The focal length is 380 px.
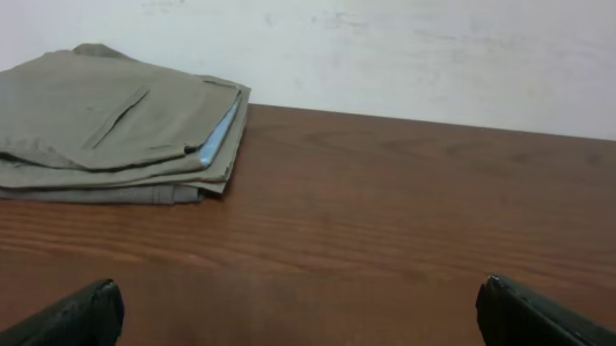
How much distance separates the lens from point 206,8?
0.53 metres

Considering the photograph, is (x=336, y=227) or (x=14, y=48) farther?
(x=14, y=48)

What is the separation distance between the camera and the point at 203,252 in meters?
0.33

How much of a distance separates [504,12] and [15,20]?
0.71m

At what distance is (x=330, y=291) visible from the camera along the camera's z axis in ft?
1.02

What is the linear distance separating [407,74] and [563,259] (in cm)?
33.3

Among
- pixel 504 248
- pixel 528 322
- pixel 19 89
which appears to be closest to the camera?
pixel 528 322

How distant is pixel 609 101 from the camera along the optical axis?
62.1 cm

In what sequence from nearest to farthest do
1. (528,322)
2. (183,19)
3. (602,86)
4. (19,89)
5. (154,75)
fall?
(528,322)
(19,89)
(154,75)
(183,19)
(602,86)

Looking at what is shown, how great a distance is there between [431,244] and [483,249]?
0.179 ft

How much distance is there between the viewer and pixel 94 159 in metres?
0.35

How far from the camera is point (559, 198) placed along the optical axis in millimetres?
480

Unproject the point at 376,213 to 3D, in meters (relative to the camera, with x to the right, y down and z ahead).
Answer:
(0.074, 0.043, 0.406)

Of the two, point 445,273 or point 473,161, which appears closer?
point 445,273

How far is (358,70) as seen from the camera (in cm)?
57.9

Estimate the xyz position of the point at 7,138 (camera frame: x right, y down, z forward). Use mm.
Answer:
(-273, -32, 333)

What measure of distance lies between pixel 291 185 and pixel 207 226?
11.0 centimetres

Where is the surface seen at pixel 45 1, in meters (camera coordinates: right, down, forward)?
(-0.371, -0.242, 0.514)

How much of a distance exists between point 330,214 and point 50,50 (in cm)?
49.6

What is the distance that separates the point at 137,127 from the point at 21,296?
199 mm

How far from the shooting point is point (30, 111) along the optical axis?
388mm

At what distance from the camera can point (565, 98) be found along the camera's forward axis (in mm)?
615

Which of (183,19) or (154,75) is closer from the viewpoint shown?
(154,75)
